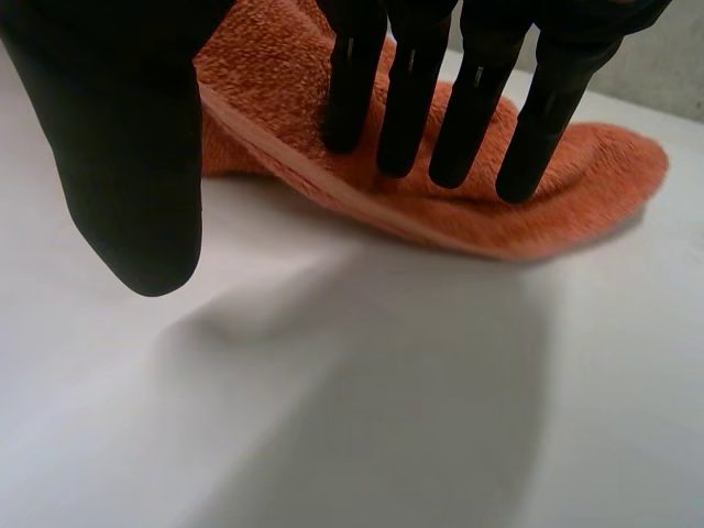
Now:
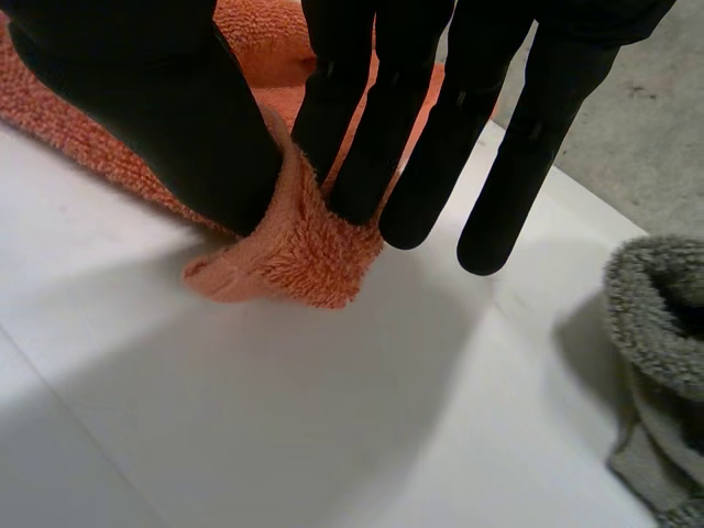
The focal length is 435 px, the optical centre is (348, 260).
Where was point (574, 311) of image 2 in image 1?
out of view
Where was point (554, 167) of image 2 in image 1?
[691, 122]
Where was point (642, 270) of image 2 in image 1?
out of view
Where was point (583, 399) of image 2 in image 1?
out of view
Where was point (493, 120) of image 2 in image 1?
[609, 95]
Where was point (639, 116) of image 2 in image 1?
out of view
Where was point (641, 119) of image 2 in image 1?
out of view
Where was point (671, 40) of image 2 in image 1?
out of view
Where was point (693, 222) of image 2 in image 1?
out of view
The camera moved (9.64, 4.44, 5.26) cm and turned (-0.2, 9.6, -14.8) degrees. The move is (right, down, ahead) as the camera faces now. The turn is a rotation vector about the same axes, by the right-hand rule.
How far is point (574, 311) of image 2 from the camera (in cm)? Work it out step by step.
Same point in image 1: out of view, so can't triangulate
Depth ≈ 21.0 cm
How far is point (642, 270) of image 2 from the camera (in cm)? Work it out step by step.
Same point in image 1: out of view, so can't triangulate
Depth ≈ 14.4 cm
